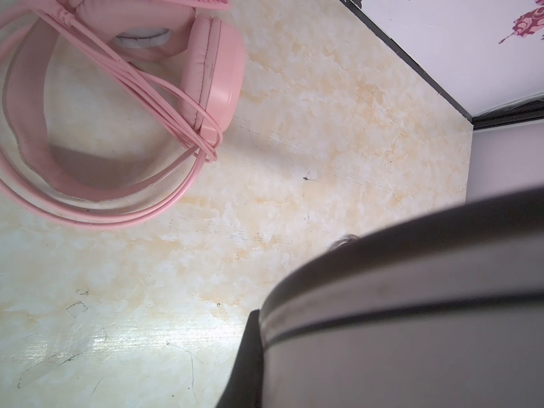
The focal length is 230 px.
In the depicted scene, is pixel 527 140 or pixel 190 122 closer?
pixel 190 122

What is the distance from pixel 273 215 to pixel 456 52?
54.6 centimetres

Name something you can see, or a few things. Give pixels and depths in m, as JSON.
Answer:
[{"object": "pink headphones", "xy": [210, 70], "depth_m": 0.177}]

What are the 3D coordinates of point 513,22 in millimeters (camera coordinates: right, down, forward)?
(453, -318, 422)

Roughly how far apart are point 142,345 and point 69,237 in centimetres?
13.1

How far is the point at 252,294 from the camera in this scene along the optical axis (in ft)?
1.05

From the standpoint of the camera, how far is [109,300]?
9.21 inches

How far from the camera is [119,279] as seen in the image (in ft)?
0.78

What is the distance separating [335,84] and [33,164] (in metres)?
0.39

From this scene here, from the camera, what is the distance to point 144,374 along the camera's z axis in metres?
0.26

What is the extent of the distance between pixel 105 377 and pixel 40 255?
132 millimetres

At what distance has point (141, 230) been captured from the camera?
24.5 cm

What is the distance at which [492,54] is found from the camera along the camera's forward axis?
0.49 m

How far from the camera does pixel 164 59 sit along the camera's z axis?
0.796 feet

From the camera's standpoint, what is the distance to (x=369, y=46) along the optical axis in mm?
417

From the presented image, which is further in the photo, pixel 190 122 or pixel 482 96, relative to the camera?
pixel 482 96

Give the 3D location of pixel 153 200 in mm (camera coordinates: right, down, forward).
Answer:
(-131, -5, 249)

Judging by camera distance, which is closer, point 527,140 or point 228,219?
point 228,219
